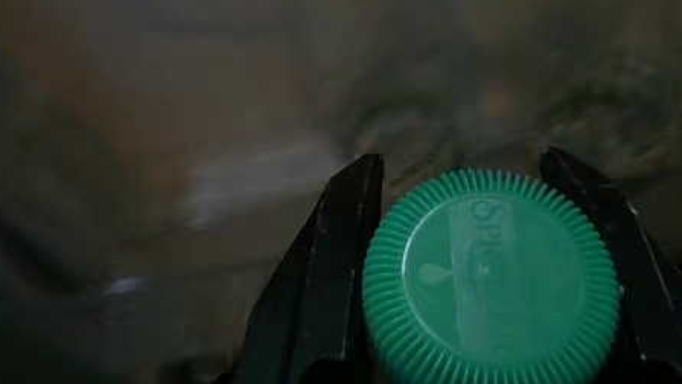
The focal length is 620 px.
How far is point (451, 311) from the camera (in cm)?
6.8
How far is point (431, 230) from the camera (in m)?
0.074
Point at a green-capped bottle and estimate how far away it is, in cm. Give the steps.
Location: (490, 296)
Edge pixels: (384, 363), (595, 233)
Size in the image = sqrt((595 - 384)**2 + (363 - 233)**2) = 248 px
Actual size ~ 2.9 cm
Depth = focal length * actual size / size in the image = 620 * 2.9 / 248 = 7.2 cm
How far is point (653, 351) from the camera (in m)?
0.070
